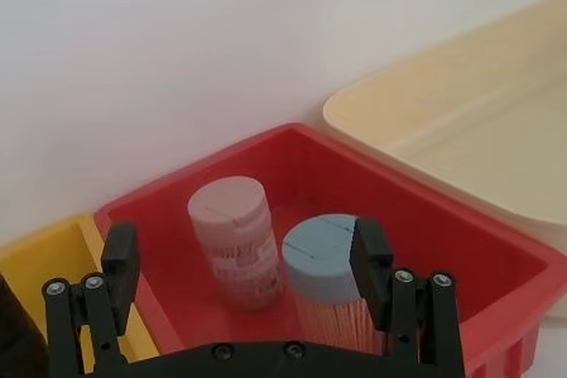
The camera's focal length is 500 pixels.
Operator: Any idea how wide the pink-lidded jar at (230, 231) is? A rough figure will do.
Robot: 4 cm.
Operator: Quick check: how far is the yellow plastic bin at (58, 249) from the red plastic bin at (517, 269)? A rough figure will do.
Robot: 29 cm.
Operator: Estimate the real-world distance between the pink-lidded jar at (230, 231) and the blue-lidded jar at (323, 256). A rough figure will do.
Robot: 7 cm.
